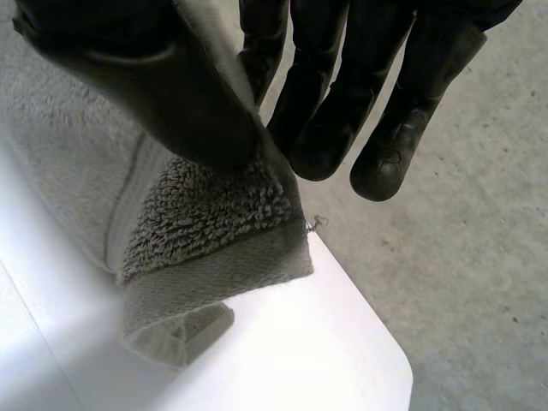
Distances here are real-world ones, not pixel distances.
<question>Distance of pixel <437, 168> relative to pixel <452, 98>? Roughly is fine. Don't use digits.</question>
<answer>Twelve centimetres</answer>
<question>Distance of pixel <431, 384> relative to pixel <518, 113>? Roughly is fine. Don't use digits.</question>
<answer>Fifty-four centimetres</answer>
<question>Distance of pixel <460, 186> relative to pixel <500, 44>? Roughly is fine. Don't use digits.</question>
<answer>Twenty-three centimetres</answer>
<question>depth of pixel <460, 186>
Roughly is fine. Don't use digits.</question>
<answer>Fifty-nine centimetres</answer>
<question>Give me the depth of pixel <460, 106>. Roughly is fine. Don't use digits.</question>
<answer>Fifty-seven centimetres</answer>
